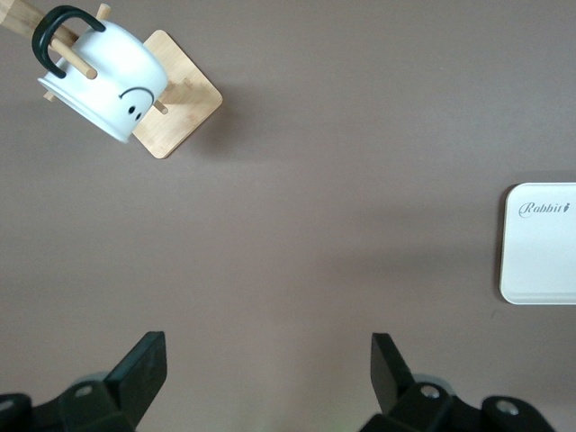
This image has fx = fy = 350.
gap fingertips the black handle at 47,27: 0.321 m
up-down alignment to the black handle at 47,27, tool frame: 0.211 m up
